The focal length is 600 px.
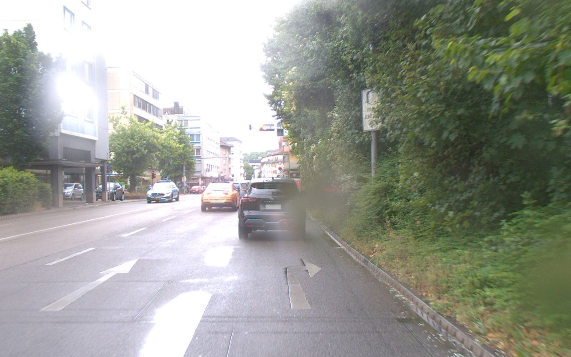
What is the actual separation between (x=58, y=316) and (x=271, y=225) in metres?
8.51

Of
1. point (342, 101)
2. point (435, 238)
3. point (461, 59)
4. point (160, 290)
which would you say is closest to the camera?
point (461, 59)

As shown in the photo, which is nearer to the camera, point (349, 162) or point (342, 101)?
point (342, 101)

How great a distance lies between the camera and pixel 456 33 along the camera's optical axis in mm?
6581

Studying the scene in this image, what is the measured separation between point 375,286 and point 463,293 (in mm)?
2930

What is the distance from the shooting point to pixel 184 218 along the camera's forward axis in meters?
24.4

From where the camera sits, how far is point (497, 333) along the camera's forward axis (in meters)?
5.43

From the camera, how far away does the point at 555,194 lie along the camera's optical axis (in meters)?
6.94

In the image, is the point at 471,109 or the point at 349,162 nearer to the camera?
the point at 471,109

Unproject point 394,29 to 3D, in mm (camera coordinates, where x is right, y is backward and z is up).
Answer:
(1601, -8823, 2100)

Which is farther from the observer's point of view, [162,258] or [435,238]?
[162,258]

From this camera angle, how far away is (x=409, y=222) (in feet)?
32.8

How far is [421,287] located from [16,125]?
3128 cm

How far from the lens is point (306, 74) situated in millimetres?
16555

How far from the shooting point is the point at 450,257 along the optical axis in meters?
8.09

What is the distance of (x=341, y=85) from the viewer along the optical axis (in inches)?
542

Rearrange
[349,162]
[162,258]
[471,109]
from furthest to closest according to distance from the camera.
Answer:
1. [349,162]
2. [162,258]
3. [471,109]

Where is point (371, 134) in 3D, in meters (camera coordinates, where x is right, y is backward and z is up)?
(1.87, -13.06, 0.93)

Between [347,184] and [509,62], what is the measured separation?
428 inches

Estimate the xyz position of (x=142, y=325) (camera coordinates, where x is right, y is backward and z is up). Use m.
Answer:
(-1.57, -6.58, -1.54)

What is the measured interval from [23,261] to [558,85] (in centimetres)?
1069

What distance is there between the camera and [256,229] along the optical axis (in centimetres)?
1534

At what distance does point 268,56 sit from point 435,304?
28586mm
